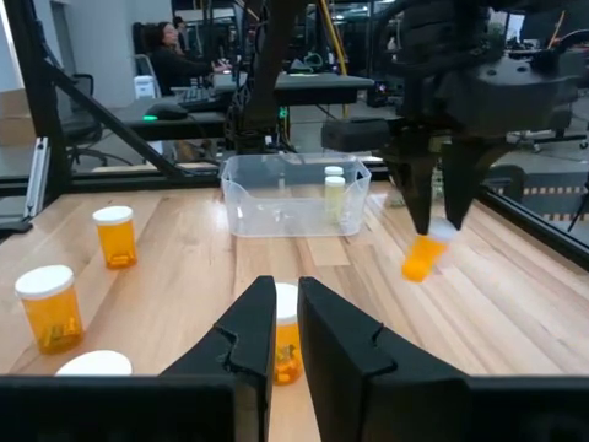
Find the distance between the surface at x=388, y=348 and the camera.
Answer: 69 millimeters.
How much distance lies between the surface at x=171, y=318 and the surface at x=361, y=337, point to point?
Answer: 334 millimeters.
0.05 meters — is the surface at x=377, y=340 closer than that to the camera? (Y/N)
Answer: N.
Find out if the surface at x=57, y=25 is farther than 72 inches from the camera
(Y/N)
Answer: Y.
